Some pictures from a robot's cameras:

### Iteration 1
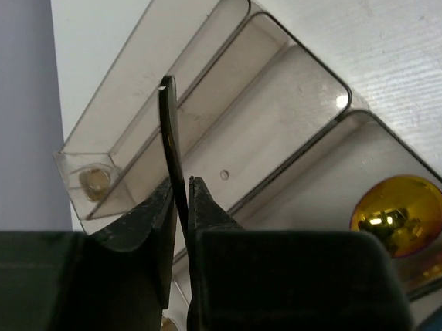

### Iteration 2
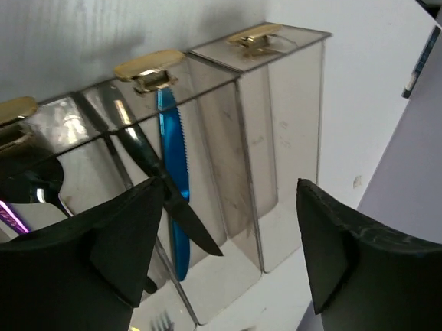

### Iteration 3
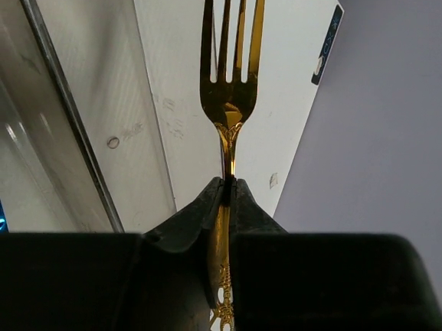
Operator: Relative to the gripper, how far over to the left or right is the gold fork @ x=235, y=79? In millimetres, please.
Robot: 4 mm right
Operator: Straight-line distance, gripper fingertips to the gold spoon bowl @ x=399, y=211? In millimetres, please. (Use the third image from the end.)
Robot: 127 mm
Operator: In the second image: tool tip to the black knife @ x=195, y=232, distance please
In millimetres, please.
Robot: 166 mm
